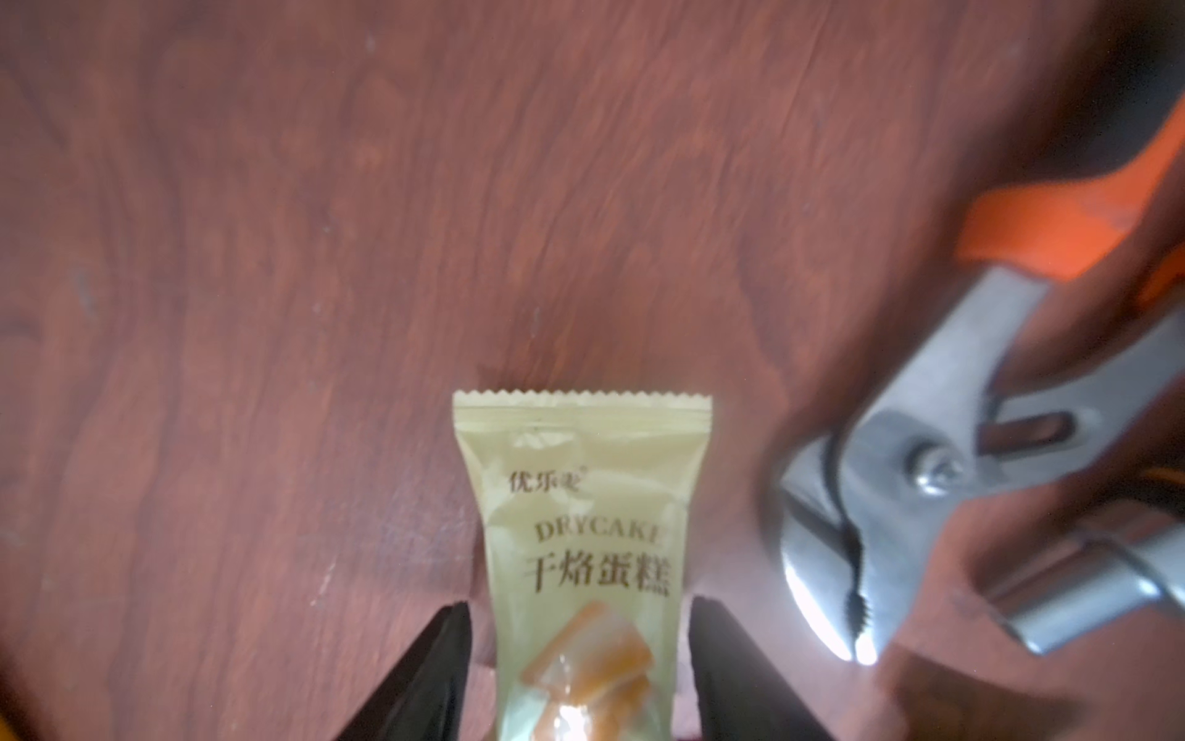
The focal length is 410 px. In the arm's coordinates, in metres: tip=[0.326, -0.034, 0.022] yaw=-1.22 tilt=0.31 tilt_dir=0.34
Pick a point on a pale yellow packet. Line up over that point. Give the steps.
Pale yellow packet: pixel (582, 467)
Spot straight below the gripper: (585, 612)
Error right in the image: about 0.000 m
Error up in the image: about 0.034 m
Image right, in the arm's axes = (cos(yaw), sin(yaw)) = (cos(-1.22), sin(-1.22)) = (0.344, -0.939)
Image up, in the arm's axes = (-sin(yaw), cos(yaw)) = (0.939, 0.344)
Move = error right * image right + error up * image up = 0.000 * (0.344, -0.939) + 0.034 * (0.939, 0.344) = (0.032, 0.012) m
New position = tip + move = (0.326, -0.034) + (0.032, 0.012) = (0.358, -0.022) m
Length of the move = sqrt(0.032^2 + 0.012^2) = 0.034 m
Lined up before the move (within 0.02 m)? 0.034 >= 0.02, so no
